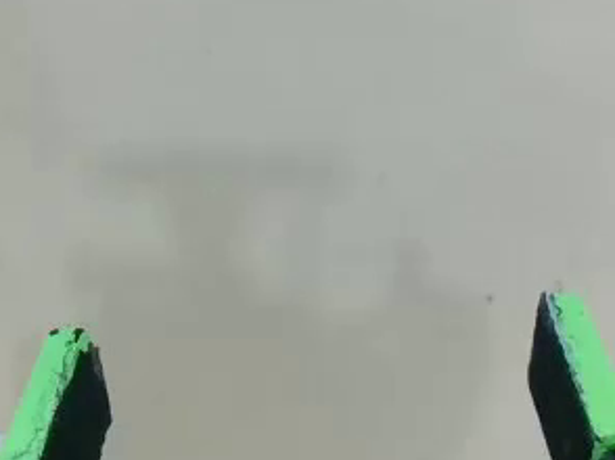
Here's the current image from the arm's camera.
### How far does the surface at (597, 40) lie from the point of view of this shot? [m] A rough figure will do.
Approximately 0.28 metres.

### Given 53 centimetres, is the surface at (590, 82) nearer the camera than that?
Yes

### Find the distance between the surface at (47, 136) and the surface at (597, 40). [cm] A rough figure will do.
About 21 centimetres, straight-line.

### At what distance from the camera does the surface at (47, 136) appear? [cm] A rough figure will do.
24 centimetres or so.

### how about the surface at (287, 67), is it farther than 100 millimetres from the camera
Yes

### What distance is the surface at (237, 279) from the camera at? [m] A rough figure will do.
It's 0.25 metres away.

